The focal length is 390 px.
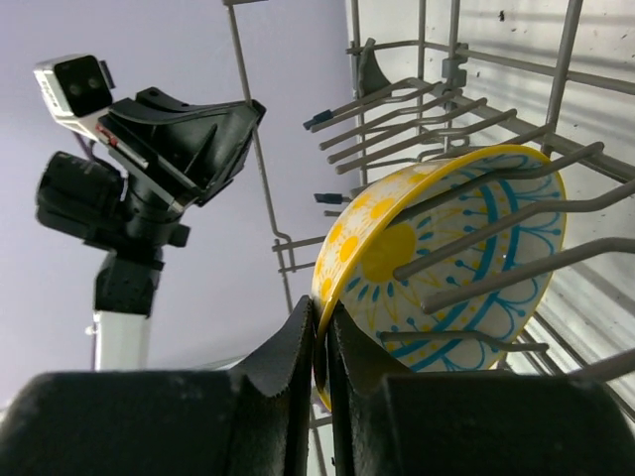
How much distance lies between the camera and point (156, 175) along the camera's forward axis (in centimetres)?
30.5

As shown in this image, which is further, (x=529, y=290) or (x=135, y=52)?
(x=135, y=52)

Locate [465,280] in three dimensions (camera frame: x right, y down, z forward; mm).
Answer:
(70, 18, 195)

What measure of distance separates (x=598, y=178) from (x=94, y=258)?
2.623ft

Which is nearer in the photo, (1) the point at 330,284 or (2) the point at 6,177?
(1) the point at 330,284

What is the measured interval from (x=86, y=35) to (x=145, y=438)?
27.58 inches

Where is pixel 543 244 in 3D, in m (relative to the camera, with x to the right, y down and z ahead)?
(0.100, 0.000, 0.178)

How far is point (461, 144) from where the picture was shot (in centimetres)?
31.0

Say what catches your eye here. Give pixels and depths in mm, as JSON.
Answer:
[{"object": "yellow-patterned bowl", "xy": [389, 252], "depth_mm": 185}]

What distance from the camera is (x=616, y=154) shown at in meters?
0.17

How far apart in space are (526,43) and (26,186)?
2.478 ft

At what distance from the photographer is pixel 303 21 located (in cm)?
59.8

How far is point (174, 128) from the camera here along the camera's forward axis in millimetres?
295

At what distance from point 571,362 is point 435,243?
0.410 ft

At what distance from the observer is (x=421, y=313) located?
7.62 inches

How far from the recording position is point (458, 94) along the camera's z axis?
25.5 cm

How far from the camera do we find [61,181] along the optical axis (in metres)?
0.34

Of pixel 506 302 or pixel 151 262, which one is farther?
pixel 151 262
